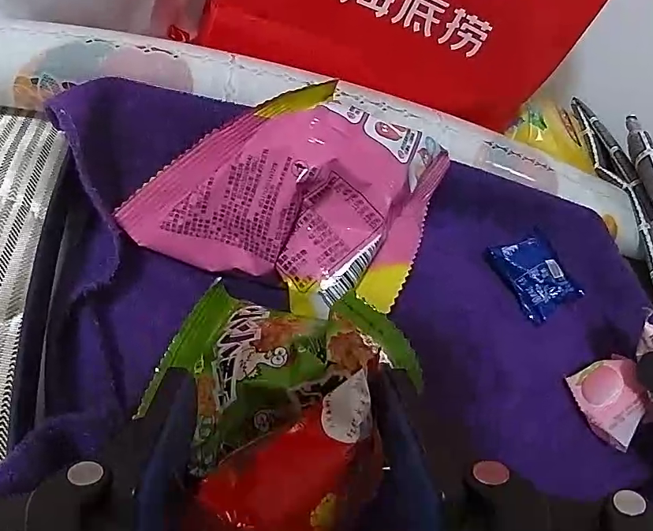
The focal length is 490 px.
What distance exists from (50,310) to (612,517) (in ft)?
0.467

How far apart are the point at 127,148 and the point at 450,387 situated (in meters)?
0.165

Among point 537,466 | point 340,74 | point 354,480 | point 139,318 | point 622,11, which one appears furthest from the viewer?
point 622,11

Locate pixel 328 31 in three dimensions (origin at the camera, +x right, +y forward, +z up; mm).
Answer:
(3, 260, 136)

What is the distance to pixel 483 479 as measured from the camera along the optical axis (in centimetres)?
7.3

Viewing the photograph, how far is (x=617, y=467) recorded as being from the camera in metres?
0.206

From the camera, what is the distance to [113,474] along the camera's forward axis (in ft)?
0.235

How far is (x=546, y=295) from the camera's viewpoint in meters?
0.255

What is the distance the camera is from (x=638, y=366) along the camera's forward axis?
0.203 m

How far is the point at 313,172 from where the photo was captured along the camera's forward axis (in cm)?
15.5

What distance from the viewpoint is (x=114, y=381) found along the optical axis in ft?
0.430

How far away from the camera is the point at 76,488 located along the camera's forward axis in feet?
0.215

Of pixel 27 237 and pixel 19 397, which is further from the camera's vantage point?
pixel 27 237

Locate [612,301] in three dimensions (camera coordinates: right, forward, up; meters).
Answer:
(0.192, 0.284, -0.025)

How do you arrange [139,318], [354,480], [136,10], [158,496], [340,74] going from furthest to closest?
[340,74] → [136,10] → [139,318] → [354,480] → [158,496]

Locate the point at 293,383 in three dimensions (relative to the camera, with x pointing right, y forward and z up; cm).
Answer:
(-0.8, 11.3, -2.8)

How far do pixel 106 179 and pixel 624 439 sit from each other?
0.261m

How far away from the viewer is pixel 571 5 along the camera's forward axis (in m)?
0.251

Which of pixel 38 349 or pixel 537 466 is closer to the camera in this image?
pixel 38 349

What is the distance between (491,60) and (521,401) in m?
0.209

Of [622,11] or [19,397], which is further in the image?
[622,11]

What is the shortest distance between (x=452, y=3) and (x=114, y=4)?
0.191 metres
